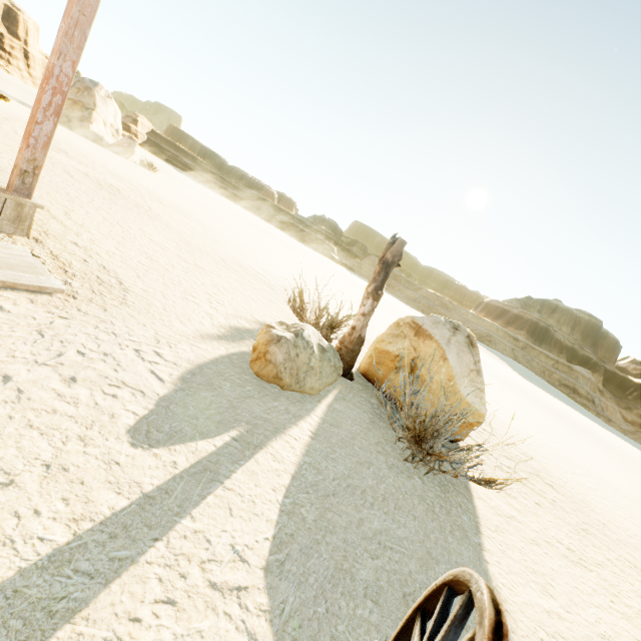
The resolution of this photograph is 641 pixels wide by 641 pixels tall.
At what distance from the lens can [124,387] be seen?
236 centimetres

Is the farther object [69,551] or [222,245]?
[222,245]

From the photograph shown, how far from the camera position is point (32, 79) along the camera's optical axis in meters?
73.5

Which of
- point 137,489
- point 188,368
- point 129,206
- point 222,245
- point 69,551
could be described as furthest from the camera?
point 222,245

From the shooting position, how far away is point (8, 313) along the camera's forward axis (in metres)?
2.41

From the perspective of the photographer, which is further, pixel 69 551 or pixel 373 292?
pixel 373 292

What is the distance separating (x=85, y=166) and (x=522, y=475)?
14.9m

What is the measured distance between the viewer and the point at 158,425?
7.23 feet

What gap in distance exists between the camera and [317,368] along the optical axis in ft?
13.0

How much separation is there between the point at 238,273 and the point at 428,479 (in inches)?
254

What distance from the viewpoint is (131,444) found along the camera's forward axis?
1951mm

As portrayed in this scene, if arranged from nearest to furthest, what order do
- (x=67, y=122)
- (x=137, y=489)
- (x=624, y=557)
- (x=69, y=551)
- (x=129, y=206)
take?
(x=69, y=551) → (x=137, y=489) → (x=624, y=557) → (x=129, y=206) → (x=67, y=122)

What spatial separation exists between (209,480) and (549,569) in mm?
3552

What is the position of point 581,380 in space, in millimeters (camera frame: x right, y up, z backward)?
(64413, -14712, -79125)

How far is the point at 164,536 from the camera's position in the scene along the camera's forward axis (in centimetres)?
158

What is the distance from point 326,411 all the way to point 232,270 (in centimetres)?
553

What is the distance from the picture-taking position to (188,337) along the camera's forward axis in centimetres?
362

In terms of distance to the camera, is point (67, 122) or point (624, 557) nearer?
point (624, 557)

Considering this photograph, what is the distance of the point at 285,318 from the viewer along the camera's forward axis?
6.66 m

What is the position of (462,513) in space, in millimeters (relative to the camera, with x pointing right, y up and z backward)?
(1460, -1987, -3303)

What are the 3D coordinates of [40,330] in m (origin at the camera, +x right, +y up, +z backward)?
(-2.13, -0.07, -2.44)

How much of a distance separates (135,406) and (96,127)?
30105mm

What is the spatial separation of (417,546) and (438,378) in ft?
8.82
